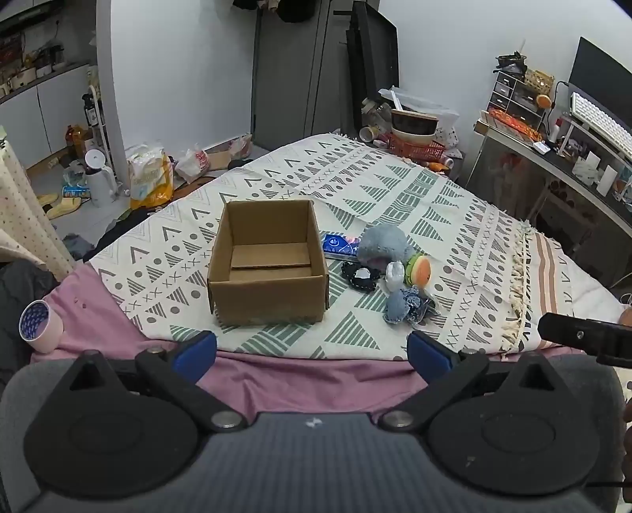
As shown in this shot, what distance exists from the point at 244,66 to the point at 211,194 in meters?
1.311

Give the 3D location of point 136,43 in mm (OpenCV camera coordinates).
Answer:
(-792, -984, 857)

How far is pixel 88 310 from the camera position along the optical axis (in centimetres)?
39.4

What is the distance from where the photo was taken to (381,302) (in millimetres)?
460

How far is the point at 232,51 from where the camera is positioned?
4.307ft

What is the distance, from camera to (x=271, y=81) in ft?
4.964

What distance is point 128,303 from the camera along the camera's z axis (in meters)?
0.416

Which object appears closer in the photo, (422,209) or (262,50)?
(422,209)

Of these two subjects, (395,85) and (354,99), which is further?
(395,85)

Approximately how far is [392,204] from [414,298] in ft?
1.065

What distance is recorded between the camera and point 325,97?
1385 mm

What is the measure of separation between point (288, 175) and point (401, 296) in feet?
1.479

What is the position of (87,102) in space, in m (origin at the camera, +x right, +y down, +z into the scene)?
(-1.219, -0.871, 1.056)

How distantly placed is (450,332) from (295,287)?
0.262 m

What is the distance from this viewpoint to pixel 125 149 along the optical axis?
1.109 m

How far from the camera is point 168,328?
0.375 meters

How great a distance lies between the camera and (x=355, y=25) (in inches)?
38.22

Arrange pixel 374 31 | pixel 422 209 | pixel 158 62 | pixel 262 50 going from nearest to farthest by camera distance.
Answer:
pixel 422 209, pixel 374 31, pixel 158 62, pixel 262 50

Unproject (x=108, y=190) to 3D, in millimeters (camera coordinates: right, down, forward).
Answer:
(-1047, -372, 1214)

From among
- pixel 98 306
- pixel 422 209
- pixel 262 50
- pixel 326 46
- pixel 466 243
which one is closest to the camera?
pixel 98 306

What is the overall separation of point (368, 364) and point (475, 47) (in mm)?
1223

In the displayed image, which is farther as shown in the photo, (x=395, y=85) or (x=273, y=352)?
(x=395, y=85)

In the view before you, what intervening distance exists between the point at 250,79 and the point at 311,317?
67.37 inches
